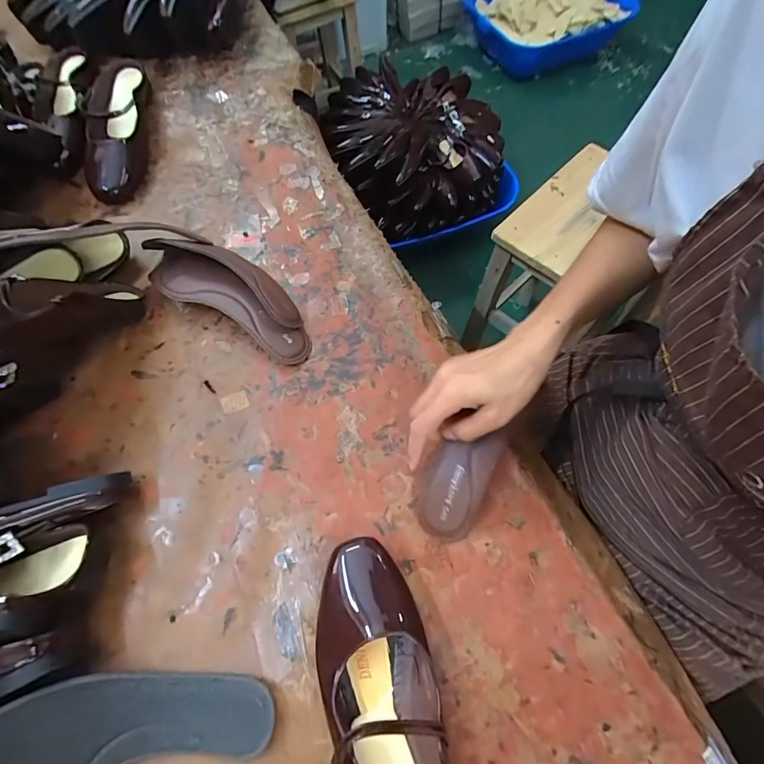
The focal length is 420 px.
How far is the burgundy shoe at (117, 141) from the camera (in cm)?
58.8
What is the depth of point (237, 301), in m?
0.46
